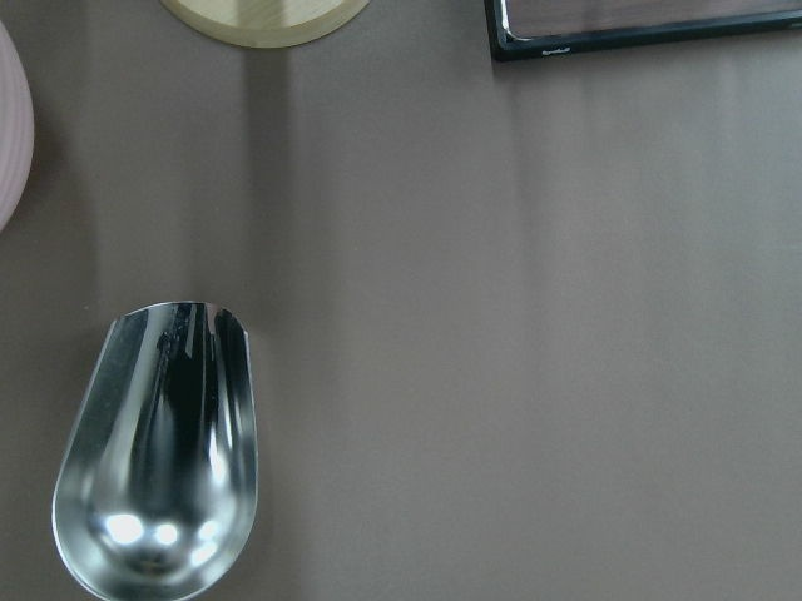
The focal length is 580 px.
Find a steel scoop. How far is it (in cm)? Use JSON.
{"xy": [157, 451], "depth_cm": 28.4}
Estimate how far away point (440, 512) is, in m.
0.324
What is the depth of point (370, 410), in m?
0.322
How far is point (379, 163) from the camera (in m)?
0.322
